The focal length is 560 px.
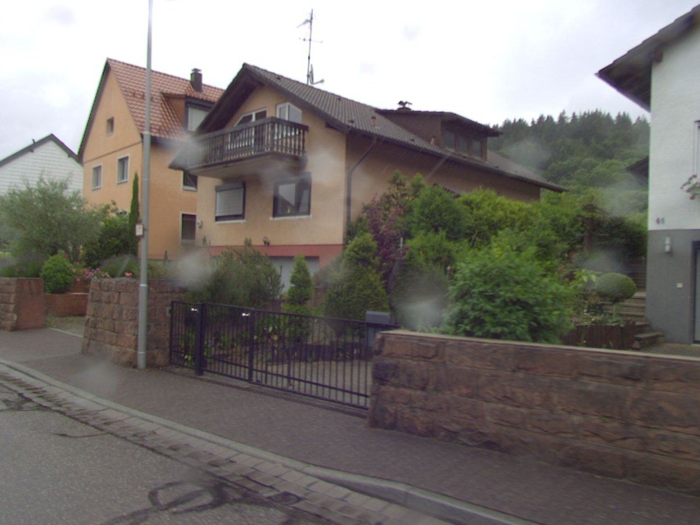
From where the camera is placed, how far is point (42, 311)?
15031 mm

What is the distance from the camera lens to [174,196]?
28.5m

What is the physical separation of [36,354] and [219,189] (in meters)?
12.0

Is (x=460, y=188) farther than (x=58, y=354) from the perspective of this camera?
Yes

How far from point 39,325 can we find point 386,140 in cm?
1119

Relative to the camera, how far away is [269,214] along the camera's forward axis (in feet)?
64.7

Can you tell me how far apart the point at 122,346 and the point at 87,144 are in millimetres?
27452

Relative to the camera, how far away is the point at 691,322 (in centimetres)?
1205

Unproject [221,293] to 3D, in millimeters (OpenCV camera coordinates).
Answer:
(-2367, 557, 10222)

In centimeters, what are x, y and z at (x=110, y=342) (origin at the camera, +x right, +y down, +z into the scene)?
(-426, 137, 987)

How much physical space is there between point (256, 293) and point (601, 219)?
1157 centimetres

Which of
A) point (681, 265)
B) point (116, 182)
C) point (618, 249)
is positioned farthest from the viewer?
point (116, 182)

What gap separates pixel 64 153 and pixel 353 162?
33.0m

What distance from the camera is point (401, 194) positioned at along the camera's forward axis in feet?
53.5

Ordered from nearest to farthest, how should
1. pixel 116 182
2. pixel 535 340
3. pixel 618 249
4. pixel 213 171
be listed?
pixel 535 340, pixel 618 249, pixel 213 171, pixel 116 182

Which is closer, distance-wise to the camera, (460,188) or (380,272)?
(380,272)

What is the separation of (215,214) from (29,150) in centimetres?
2640

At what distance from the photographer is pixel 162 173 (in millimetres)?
28139

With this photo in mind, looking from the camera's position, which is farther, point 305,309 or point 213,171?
point 213,171

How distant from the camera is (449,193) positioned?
14.9 meters

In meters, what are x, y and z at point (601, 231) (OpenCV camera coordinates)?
(7.60, -0.91, 17.34)

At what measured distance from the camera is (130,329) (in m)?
9.35

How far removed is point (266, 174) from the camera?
65.4 ft
